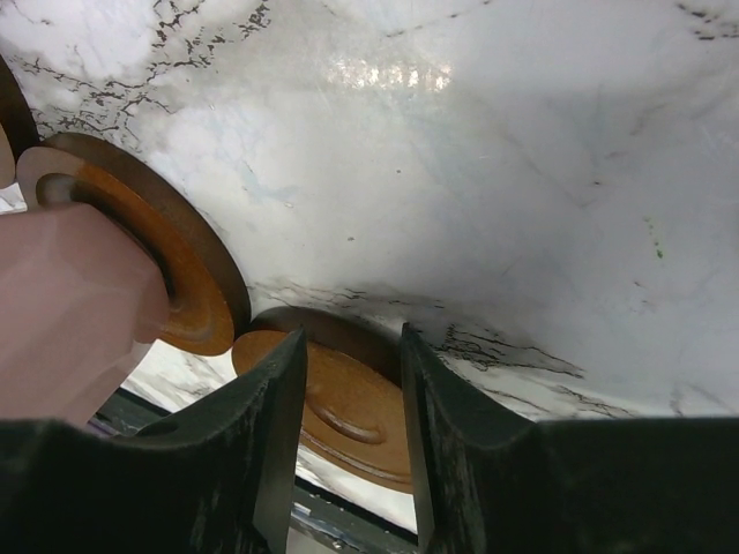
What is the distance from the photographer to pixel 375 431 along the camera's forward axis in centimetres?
18.4

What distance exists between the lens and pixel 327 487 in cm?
31.0

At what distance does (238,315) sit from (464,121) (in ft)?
0.403

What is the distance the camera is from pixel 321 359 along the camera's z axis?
6.49 inches

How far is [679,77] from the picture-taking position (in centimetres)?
7.1

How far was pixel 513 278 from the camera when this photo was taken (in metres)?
0.114

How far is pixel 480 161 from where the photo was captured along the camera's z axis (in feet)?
0.318

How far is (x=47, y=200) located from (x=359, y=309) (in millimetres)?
138

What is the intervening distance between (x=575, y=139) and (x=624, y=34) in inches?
0.74

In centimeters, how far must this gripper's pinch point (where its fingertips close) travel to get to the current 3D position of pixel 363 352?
0.9

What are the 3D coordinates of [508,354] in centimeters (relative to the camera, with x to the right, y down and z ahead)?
(4.0, 2.2, 13.4)

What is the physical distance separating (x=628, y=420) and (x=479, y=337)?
10.2 cm

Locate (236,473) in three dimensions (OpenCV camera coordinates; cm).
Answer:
(-2.1, 3.1, 7.1)

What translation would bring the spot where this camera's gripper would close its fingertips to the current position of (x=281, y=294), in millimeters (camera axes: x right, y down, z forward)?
(-28, -14, 21)

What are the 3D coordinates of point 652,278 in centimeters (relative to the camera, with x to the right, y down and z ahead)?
(6.0, 0.0, 9.6)

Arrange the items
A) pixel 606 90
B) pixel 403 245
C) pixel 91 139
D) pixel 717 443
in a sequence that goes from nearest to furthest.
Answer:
pixel 717 443
pixel 606 90
pixel 403 245
pixel 91 139

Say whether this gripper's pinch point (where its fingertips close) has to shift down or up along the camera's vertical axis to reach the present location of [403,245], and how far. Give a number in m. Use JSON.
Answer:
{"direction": "up", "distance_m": 0.029}

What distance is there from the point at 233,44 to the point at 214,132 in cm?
2.9

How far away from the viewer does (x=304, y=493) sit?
34.7 centimetres

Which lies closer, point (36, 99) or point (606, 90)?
point (606, 90)

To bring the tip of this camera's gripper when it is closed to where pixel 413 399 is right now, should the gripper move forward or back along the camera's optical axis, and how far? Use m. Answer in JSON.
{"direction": "back", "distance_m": 0.044}

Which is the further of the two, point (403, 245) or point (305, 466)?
point (305, 466)

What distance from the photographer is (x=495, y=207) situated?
103 millimetres

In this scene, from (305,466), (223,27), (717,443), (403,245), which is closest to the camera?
(717,443)

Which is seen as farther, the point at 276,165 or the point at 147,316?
the point at 147,316

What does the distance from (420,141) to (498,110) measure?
1.9cm

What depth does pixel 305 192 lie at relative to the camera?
0.419 ft
